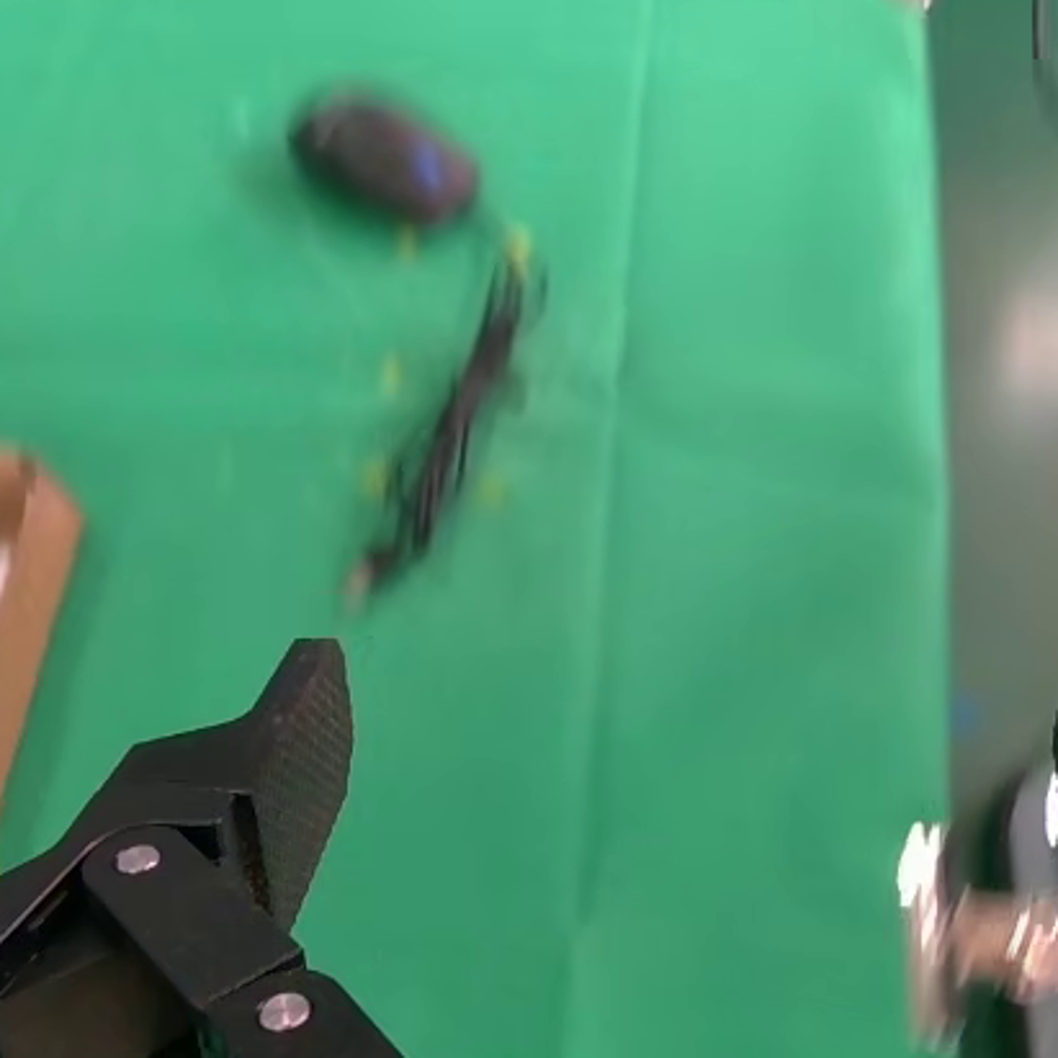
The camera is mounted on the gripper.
Q: Quick check: width of the black mouse located at (x=371, y=150)? Give it in inches. Number only.
A: 2.2
Q: longest dimension the black mouse located at (x=371, y=150)
Give it in inches. Number only.
A: 4.2
Q: distance from camera to the black mouse located at (x=371, y=150)? Give it in inches. Number only.
A: 23.8
